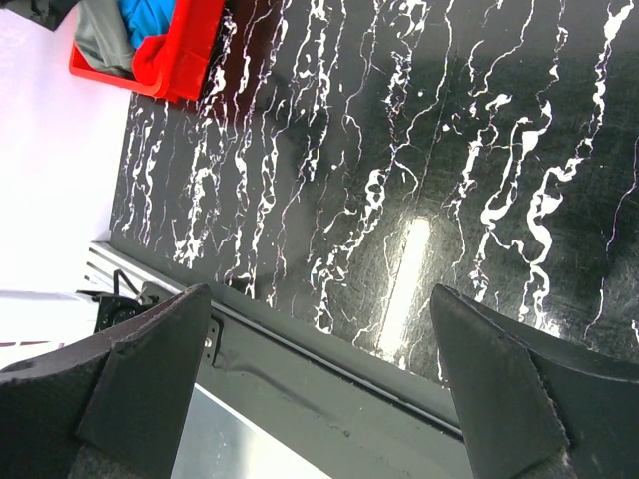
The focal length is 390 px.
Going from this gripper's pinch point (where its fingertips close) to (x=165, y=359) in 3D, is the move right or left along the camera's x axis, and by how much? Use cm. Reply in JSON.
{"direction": "left", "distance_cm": 4.2}

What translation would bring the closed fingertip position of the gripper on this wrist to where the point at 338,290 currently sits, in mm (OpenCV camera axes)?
(20, 36, 314)

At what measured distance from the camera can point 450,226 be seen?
0.393 metres

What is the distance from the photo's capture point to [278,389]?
0.509 meters

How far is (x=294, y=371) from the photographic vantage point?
0.497 metres

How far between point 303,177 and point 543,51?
28.3 centimetres

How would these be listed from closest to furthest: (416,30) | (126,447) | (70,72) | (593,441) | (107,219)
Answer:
1. (593,441)
2. (126,447)
3. (416,30)
4. (70,72)
5. (107,219)

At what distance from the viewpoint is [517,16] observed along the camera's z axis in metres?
0.362

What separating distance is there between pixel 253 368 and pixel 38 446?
0.494 metres

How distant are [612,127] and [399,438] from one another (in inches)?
14.08

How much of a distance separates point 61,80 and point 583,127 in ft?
2.546

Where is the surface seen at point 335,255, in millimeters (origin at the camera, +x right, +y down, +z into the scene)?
(15, 14, 467)

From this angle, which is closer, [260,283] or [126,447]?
[126,447]

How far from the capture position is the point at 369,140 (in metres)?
0.445

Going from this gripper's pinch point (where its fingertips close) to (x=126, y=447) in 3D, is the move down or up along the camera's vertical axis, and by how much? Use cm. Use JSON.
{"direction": "down", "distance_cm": 2.7}

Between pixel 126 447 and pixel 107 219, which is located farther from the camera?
pixel 107 219

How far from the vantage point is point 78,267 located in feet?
2.566

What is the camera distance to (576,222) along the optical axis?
1.097ft

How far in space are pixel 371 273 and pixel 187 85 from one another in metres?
0.388

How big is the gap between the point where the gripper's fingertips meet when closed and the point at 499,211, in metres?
0.281

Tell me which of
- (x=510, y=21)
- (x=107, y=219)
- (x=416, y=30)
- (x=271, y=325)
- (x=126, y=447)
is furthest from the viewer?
(x=107, y=219)

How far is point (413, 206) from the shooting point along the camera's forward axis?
1.361 ft

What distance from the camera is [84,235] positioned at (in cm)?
77.1

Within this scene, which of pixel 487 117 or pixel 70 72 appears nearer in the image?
pixel 487 117

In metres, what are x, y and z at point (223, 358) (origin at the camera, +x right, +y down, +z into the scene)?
(-0.145, 0.167, 0.565)

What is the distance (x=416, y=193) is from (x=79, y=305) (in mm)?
420

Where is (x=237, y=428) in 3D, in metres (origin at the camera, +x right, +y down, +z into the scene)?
(-0.122, 0.261, 0.549)
